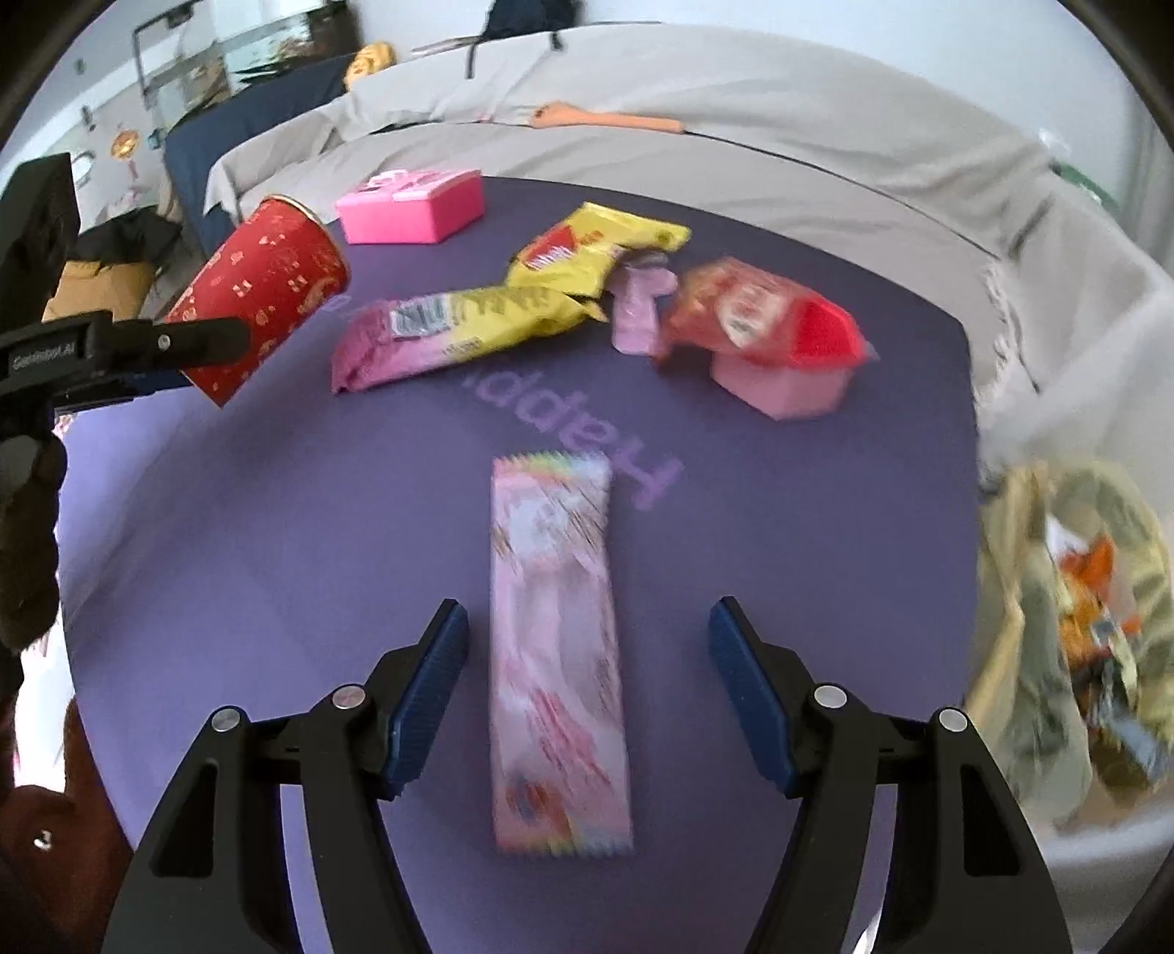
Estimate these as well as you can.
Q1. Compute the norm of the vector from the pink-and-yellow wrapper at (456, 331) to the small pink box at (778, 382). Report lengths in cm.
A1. 13.4 cm

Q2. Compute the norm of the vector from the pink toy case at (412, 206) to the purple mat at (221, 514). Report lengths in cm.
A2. 25.4 cm

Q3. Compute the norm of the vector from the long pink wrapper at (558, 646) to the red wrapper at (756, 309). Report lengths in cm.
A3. 13.9 cm

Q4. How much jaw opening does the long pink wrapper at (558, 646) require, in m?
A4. 0.035 m

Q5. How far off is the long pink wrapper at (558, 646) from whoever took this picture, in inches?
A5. 4.6 in

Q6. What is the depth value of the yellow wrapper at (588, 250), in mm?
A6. 225 mm

